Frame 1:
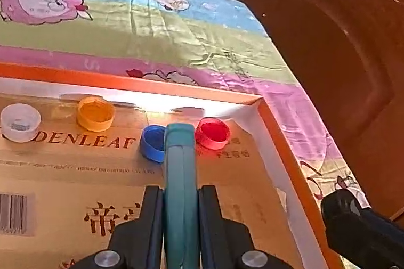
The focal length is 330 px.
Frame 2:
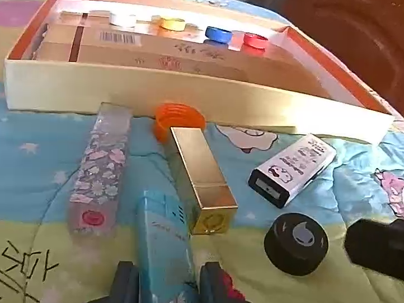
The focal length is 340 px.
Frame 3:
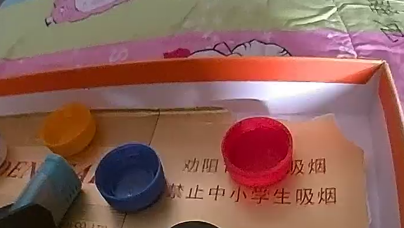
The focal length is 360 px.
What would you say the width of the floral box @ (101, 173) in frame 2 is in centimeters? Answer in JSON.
{"estimate_cm": 1.9}
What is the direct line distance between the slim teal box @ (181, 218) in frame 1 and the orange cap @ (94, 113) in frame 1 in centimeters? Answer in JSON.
{"estimate_cm": 16.4}
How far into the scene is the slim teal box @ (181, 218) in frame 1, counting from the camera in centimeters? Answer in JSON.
{"estimate_cm": 10.8}
